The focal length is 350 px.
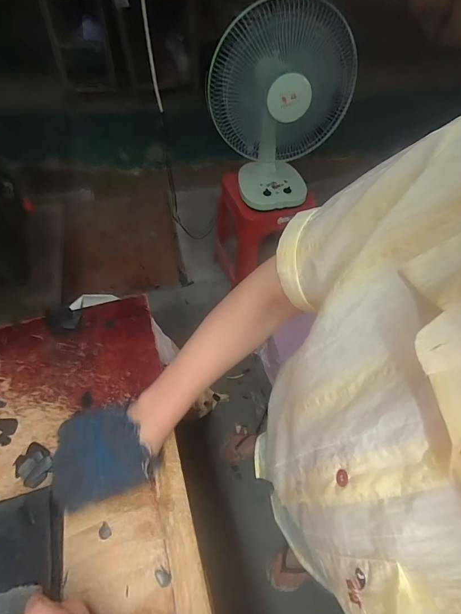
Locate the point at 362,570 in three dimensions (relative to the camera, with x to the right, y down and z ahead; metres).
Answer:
(0.089, 0.177, 0.240)

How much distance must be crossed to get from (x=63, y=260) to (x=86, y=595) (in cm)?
165.6

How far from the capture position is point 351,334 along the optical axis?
24.8cm

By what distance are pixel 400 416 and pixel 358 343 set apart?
2.12 inches

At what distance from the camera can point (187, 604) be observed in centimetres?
35.4

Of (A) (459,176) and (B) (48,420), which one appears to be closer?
(A) (459,176)

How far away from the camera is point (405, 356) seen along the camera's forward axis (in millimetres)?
217

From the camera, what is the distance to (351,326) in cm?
24.7

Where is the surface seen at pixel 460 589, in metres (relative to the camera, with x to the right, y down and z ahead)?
(0.119, 0.146, 0.184)

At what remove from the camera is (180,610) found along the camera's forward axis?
354 mm

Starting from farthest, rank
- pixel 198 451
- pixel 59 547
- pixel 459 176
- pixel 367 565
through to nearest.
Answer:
pixel 198 451 > pixel 59 547 > pixel 367 565 > pixel 459 176

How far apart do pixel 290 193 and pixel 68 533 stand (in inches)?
41.63

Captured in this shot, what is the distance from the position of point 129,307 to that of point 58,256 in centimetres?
141.8

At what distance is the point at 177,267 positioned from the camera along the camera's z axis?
64.08 inches

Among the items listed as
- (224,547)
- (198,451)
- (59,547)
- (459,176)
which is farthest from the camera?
(198,451)

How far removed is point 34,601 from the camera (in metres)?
0.325

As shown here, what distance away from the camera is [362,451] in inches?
9.48

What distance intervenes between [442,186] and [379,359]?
0.116 meters

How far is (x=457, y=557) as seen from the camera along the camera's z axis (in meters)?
0.189

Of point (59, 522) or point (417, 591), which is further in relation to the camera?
point (59, 522)

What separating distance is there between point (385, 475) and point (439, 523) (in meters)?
0.036

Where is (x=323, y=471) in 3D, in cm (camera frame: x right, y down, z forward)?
(7.3, 12.9, 27.6)
